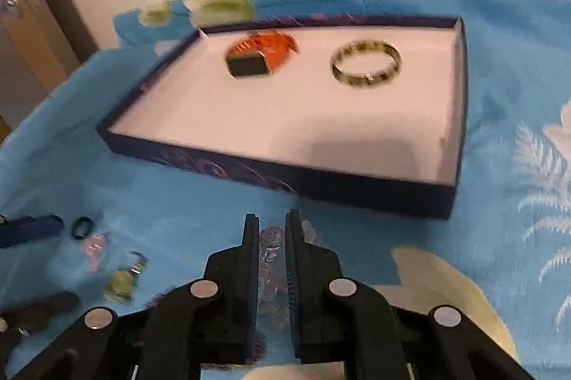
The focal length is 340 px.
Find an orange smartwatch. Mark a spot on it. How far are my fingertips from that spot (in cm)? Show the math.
Where the fingertips would meet: pixel (271, 233), depth ≈ 12.9 cm
Orange smartwatch: pixel (259, 52), depth ≈ 30.7 cm
Forward = object depth − fingertip depth = 30.7 − 12.9 = 17.8 cm
Right of the fingertips ≈ -1.0 cm
Down from the fingertips ≈ -11.7 cm
Total distance = √(forward² + right² + down²) = √(17.8² + (-1.0)² + (-11.7)²) = 21.3 cm
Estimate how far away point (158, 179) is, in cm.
26.1
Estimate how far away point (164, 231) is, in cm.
22.0
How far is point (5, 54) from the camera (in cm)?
66.7
